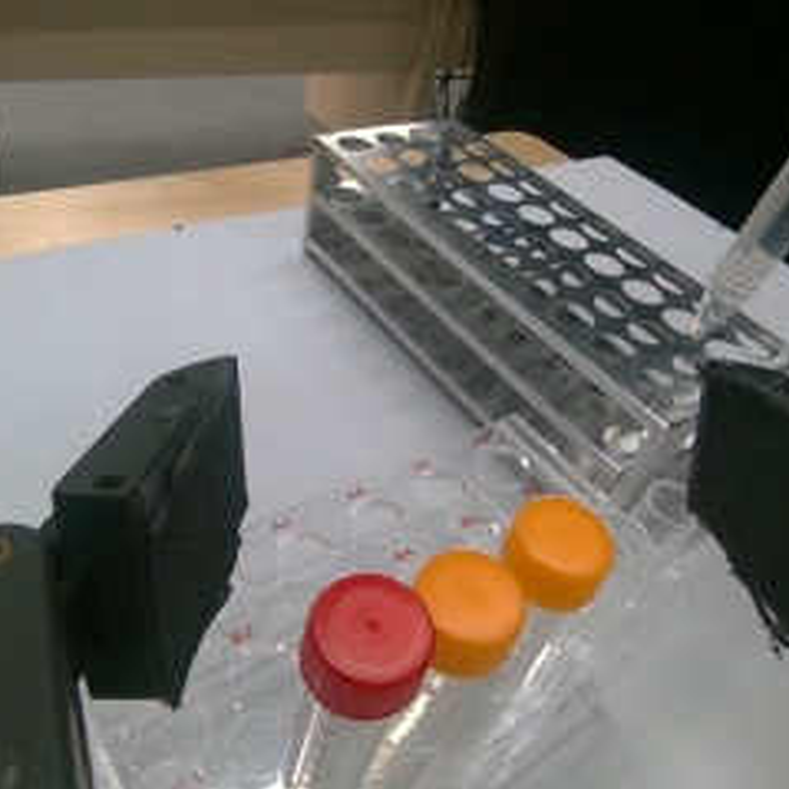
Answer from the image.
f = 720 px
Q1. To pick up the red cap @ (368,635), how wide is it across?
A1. around 19 millimetres

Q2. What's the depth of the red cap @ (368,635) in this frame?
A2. around 112 millimetres

